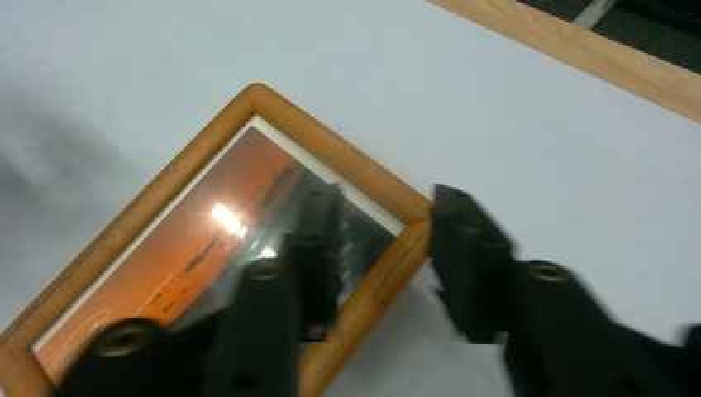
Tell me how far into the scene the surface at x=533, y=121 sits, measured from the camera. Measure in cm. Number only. 25.1
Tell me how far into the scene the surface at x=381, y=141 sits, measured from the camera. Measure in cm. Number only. 24.0
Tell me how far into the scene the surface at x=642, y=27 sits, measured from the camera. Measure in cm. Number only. 139.0
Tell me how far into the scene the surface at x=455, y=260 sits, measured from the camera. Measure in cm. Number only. 8.3
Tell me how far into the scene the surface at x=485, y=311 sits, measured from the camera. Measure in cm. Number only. 7.8
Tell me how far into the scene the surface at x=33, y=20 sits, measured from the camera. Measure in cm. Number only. 30.2
